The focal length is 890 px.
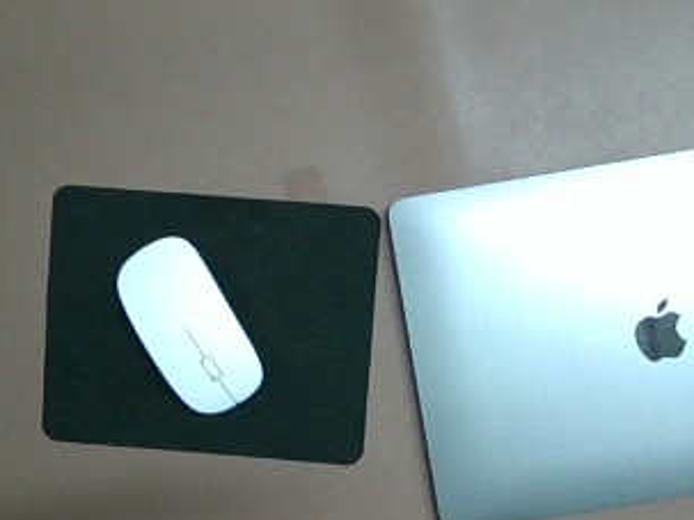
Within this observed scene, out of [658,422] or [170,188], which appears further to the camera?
[170,188]

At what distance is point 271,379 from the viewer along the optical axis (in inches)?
21.97

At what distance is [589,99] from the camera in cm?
55.4

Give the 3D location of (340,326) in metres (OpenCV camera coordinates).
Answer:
(-0.004, 0.042, 0.557)

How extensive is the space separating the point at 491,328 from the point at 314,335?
4.33 inches

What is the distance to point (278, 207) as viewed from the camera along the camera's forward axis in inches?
22.18

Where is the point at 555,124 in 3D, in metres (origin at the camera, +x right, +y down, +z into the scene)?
(0.129, -0.082, 0.555)

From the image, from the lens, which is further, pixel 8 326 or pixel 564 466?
pixel 8 326

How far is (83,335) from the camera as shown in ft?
1.864

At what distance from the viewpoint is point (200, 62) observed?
1.878 feet

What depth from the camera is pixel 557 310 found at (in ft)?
1.780

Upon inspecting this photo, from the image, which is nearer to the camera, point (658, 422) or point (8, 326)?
point (658, 422)

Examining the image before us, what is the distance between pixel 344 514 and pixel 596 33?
33.6cm

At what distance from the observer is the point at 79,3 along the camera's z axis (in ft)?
1.903

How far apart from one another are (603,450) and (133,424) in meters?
0.297

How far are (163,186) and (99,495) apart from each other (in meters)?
0.201

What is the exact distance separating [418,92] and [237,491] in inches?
10.78

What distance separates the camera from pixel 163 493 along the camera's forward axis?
22.04 inches

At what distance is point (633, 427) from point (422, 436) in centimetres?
13.1

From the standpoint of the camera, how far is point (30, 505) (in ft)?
1.856

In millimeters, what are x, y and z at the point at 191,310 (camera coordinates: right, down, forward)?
(-94, 32, 544)
